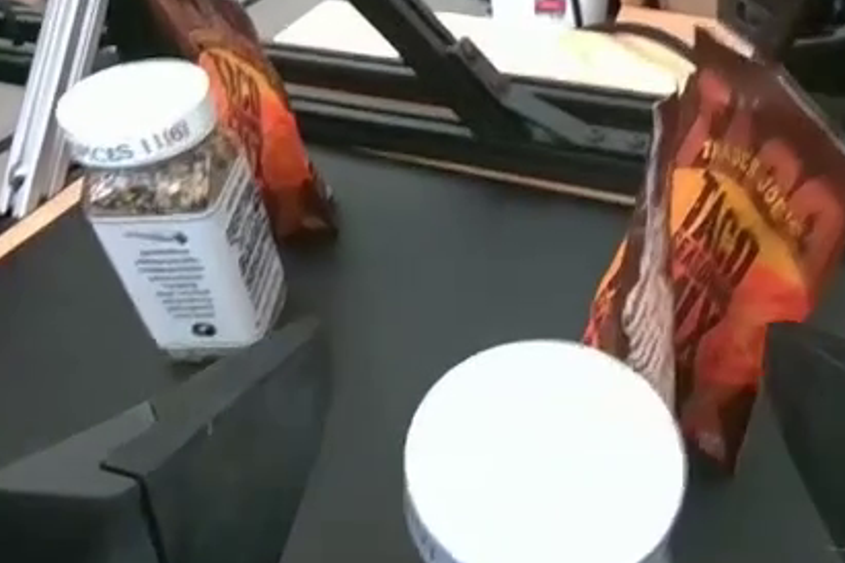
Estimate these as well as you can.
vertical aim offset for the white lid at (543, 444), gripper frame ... 1.4 centimeters down
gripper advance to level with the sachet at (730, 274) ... 7.4 centimeters
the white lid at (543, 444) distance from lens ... 10.7 centimeters
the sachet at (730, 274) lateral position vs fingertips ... 5.7 centimeters right
